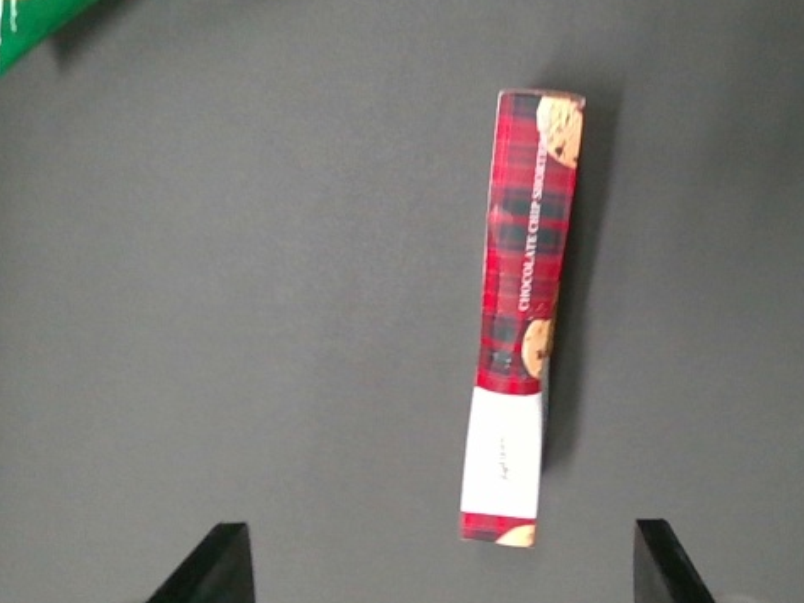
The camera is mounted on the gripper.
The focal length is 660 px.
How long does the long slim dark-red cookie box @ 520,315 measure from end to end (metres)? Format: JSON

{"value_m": 0.23}

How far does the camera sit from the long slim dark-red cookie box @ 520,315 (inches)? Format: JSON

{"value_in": 12}

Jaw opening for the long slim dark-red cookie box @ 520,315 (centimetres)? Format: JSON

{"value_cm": 4}

